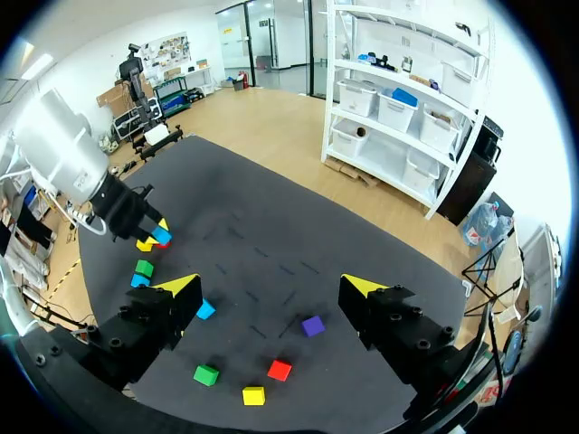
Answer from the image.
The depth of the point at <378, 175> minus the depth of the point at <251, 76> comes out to -1.90 metres.
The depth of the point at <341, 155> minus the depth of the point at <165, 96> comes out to -1.15 metres.
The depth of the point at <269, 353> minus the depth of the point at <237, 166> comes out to -0.32 metres.
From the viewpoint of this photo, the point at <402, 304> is 0.06 metres away.
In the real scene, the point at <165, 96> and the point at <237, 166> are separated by 3.54 metres, point to point.
